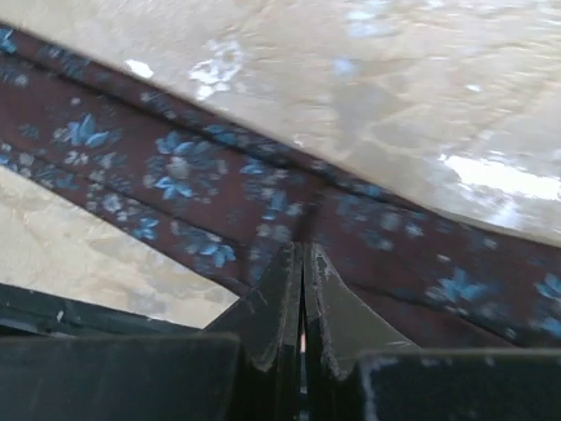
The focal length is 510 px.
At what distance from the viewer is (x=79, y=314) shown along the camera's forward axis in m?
0.24

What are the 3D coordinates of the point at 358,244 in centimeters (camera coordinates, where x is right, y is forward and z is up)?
(3.0, 19.4, -1.3)

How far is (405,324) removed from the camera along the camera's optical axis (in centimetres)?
19.6

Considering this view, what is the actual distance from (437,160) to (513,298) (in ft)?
0.20

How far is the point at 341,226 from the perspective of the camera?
0.638 ft

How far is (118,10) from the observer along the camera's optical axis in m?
0.19

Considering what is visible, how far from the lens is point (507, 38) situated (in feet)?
0.55

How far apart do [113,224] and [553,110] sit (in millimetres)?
178

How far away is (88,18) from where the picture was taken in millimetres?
191

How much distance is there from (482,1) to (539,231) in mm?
87

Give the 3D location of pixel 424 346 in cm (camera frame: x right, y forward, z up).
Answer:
(5.6, 19.6, -5.3)

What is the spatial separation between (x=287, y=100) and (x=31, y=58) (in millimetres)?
102

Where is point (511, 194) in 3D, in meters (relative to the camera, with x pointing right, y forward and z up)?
(0.086, 0.185, 0.006)

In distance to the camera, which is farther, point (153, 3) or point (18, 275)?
point (18, 275)

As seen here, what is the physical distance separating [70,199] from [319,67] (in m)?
0.12

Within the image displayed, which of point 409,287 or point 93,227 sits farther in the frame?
point 93,227

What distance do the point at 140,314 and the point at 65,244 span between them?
4.5 cm

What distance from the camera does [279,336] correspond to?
85mm

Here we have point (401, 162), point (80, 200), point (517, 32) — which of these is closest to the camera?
point (517, 32)

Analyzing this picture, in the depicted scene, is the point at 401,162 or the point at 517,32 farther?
the point at 401,162

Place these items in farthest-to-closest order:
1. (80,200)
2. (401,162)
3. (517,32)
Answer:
1. (80,200)
2. (401,162)
3. (517,32)

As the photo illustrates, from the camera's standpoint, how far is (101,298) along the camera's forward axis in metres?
0.23

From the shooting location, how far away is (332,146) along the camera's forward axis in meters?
0.19
